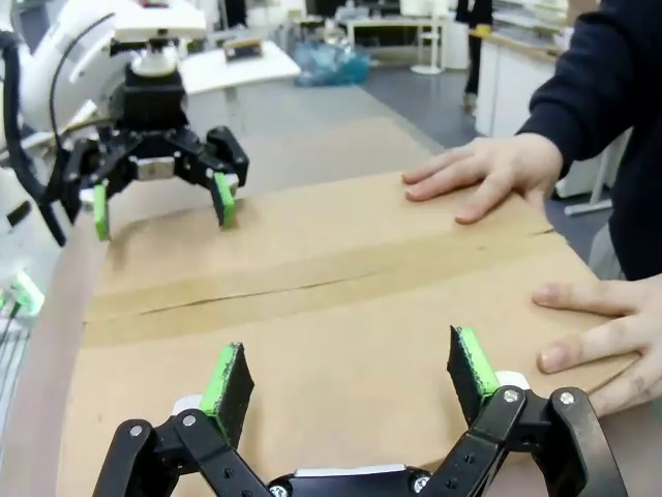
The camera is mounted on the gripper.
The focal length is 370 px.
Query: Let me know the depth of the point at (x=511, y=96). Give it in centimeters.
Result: The point at (x=511, y=96) sits about 201.9 centimeters away.
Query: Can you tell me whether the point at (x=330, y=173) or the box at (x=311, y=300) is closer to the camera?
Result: The box at (x=311, y=300) is closest.
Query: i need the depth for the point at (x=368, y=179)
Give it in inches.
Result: Roughly 12.9 inches from the viewpoint.
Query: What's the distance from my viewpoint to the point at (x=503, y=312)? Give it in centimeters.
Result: It's 19.9 centimeters away.
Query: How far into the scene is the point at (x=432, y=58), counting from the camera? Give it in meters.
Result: The camera is 4.145 meters from the point at (x=432, y=58).
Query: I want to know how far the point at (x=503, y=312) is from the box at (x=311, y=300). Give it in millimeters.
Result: Somewhere around 112 millimeters.
